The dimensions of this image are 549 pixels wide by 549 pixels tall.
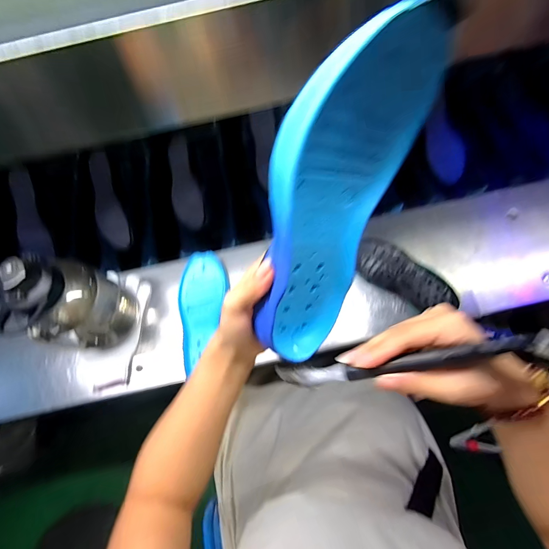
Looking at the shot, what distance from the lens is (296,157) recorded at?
0.186 metres

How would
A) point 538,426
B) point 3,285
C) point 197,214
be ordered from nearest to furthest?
1. point 538,426
2. point 3,285
3. point 197,214

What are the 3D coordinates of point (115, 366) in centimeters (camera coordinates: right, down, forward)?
(-28.8, 16.8, 54.3)

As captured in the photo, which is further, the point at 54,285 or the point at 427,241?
the point at 427,241

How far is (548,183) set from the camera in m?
0.598

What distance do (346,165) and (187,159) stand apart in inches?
22.14

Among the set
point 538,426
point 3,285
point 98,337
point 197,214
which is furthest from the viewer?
point 197,214

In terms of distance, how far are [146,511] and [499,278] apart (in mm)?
637

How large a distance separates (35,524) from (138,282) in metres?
1.028

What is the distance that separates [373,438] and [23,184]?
2.843 ft

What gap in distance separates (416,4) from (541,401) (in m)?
0.272

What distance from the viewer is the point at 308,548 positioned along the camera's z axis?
0.206m

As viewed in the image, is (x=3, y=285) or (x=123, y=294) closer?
(x=3, y=285)

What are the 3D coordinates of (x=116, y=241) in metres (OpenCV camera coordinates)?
(-0.360, -0.074, 0.688)

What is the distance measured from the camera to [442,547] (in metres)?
0.236

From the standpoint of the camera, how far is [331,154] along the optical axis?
0.669 feet

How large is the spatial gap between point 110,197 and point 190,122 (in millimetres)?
263

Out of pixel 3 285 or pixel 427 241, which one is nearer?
pixel 3 285

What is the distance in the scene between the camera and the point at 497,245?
0.571 m

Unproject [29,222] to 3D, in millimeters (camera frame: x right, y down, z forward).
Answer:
(-555, -117, 687)

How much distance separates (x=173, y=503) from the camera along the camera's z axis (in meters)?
0.275

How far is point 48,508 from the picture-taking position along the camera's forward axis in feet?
3.344

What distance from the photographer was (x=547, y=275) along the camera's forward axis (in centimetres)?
54.5
